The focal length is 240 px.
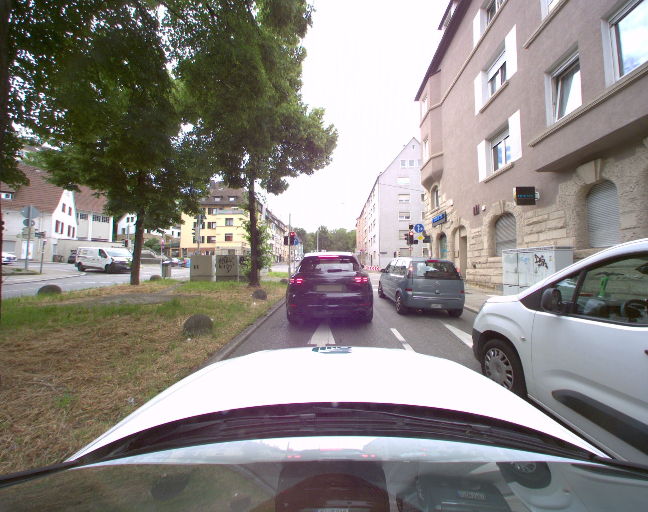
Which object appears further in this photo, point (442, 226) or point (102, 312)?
point (442, 226)

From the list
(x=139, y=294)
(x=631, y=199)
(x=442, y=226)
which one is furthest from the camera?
(x=442, y=226)

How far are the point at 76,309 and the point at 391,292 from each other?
7625 mm

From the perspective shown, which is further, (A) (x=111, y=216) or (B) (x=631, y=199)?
(A) (x=111, y=216)

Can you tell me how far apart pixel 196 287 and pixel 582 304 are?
429 inches

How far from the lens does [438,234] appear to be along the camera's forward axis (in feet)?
52.3

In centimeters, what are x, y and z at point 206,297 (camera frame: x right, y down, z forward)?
(-379, 132, 753)

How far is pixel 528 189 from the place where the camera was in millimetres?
8029

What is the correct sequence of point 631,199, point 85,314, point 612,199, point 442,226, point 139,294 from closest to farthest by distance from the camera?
point 85,314 < point 631,199 < point 612,199 < point 139,294 < point 442,226

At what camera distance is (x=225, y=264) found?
12644 millimetres

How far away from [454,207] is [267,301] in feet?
37.8

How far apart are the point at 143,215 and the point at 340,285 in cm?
943

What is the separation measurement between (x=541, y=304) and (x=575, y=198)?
24.1ft

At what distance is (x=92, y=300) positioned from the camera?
7.13 metres

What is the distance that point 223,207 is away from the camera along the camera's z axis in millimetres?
50772

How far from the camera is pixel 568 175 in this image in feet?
22.9

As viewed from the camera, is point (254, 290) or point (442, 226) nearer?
point (254, 290)

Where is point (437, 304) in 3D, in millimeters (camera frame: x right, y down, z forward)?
(2749, 1235, 6130)

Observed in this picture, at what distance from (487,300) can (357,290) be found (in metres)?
2.44

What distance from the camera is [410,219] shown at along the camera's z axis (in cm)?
3624

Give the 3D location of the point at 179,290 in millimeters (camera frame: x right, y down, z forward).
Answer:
(-5609, 1345, 9109)

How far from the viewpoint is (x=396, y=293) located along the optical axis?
684cm

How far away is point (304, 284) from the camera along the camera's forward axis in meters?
5.05
